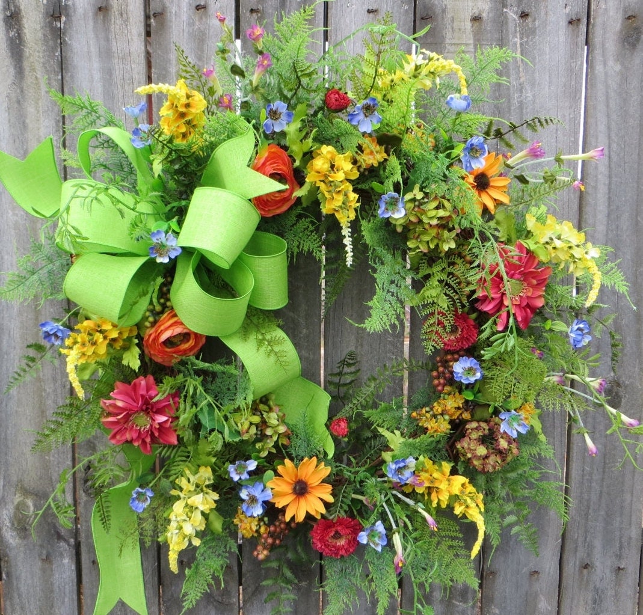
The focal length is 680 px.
The maximum extent of the orange ranunculus flower at pixel (278, 173) is roughly 0.082m.
From the image, the width of the green ribbon loop at pixel (112, 286) is estimated at 0.098m.
The span of the orange sunflower at pixel (301, 488) from edge to edge is 0.074m.
The real-world width of the yellow flower at pixel (178, 109) is close to 0.056m.
